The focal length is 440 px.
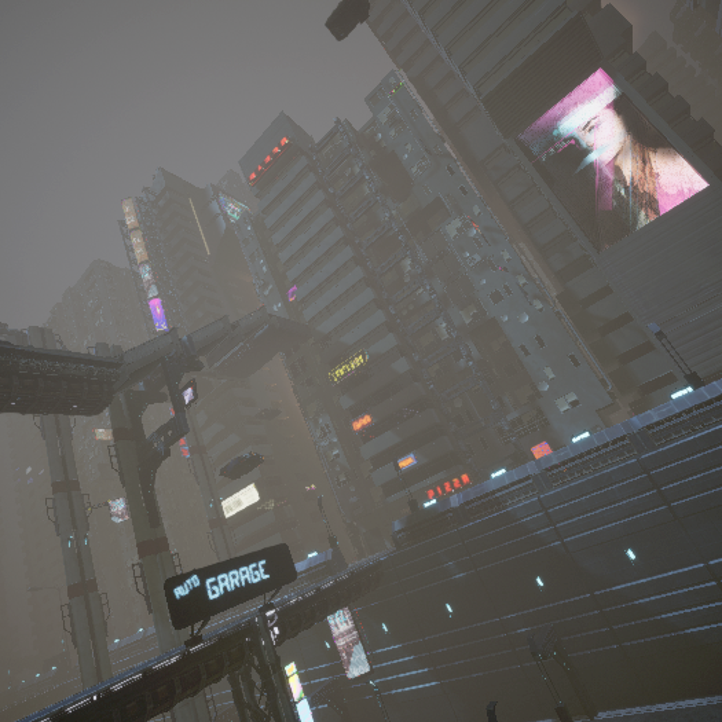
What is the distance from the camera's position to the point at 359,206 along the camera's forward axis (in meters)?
52.4

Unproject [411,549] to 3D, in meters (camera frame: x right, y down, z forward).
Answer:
(3.68, 14.06, 32.26)

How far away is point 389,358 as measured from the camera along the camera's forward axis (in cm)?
4679

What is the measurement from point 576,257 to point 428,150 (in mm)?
19743

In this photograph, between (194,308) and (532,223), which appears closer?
(532,223)

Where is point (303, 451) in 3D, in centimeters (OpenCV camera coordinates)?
(-904, 1399, 6614)

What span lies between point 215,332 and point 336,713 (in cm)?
3369

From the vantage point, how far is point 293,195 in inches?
2234

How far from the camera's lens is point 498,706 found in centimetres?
2801

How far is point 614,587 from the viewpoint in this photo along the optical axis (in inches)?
1016

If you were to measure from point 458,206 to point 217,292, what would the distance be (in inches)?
1625

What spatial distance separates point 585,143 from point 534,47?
20.3 m

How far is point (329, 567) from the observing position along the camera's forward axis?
36177 millimetres

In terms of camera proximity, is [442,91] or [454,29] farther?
[442,91]

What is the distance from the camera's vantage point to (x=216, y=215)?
74.2 metres

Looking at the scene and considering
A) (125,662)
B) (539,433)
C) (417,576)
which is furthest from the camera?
(125,662)

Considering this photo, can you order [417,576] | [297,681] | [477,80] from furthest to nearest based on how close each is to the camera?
[477,80]
[417,576]
[297,681]

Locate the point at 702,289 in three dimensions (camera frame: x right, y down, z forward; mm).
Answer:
(25248, -5198, 35198)

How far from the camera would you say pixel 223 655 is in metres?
19.7

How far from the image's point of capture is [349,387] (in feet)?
160

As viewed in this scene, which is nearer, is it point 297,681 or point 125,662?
point 297,681

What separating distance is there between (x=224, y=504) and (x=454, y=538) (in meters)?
37.7

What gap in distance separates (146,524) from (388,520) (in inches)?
1020
